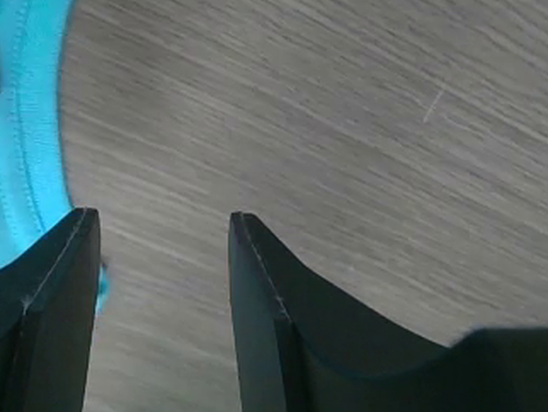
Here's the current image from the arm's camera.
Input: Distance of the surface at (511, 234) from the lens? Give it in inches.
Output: 11 inches
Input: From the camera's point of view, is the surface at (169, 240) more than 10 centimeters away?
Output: Yes
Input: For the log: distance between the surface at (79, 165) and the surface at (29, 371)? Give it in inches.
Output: 6 inches
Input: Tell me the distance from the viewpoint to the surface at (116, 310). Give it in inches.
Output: 9 inches
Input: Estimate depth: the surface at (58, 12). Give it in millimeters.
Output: 194 millimeters
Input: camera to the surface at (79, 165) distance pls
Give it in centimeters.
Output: 22 centimeters
